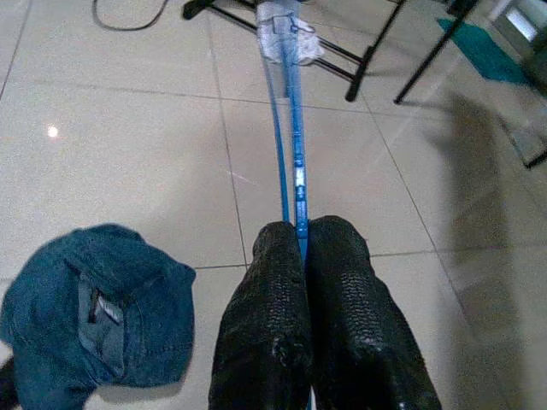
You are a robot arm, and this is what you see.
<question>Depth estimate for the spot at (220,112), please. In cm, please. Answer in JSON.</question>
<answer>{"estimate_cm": 98.4}</answer>
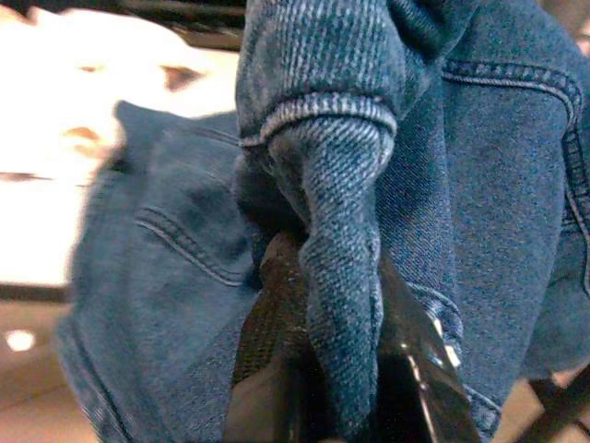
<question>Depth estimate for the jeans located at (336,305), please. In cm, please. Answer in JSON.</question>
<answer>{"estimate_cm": 5.4}</answer>
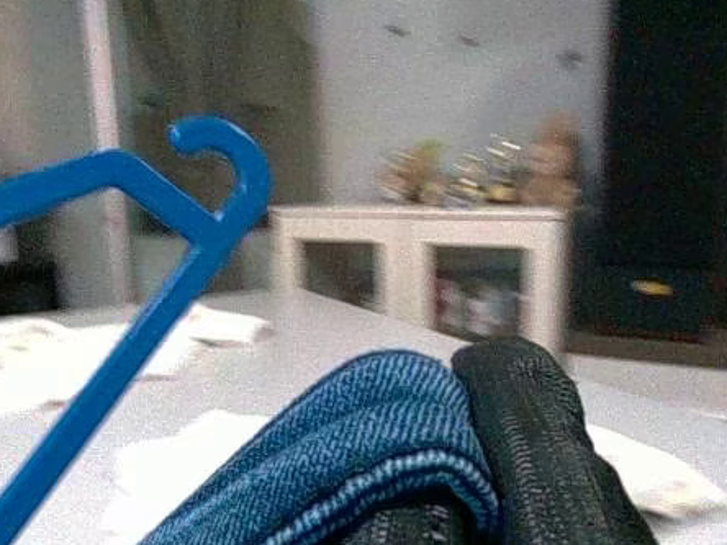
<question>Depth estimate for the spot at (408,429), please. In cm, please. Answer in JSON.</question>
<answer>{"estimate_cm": 6.5}</answer>
